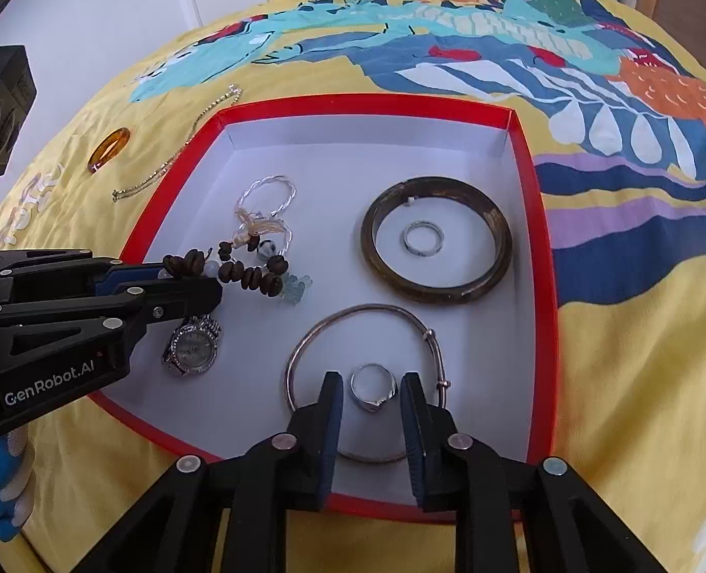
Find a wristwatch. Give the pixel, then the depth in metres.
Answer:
(193, 347), 0.138 metres

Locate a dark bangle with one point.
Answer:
[436, 247]

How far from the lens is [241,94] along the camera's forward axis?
10.82 inches

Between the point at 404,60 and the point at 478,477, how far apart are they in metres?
0.35

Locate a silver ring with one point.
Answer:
(373, 386)

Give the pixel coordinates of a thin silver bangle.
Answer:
(364, 342)

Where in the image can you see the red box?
(543, 280)

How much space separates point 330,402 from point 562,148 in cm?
22.6

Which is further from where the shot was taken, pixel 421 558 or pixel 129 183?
pixel 129 183

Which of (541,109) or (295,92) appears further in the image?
(295,92)

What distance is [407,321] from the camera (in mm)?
137

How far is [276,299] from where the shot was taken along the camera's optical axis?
0.494 ft

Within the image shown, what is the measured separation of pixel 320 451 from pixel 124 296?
0.291 ft

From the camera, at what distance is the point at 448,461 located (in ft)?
0.22

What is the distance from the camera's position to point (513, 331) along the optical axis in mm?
121

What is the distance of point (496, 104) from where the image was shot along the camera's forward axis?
0.681ft

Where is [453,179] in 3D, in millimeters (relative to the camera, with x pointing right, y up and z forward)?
(54, 60, 161)

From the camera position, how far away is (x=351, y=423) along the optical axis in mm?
120

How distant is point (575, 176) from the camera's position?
162 mm

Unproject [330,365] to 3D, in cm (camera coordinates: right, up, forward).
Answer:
(-1.0, -3.4, 13.2)

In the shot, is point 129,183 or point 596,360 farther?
point 129,183

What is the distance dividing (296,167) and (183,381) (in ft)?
0.48
